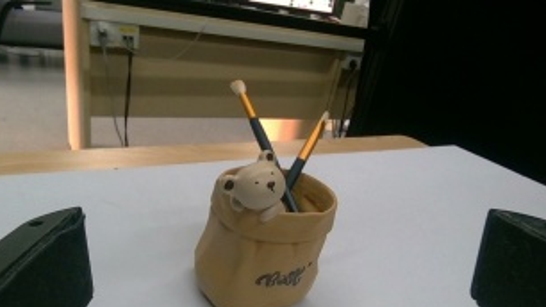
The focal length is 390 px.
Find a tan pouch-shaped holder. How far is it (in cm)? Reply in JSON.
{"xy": [256, 256], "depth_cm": 22.3}
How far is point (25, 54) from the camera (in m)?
3.654
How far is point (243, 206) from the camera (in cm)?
21.1
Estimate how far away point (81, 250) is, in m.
0.089
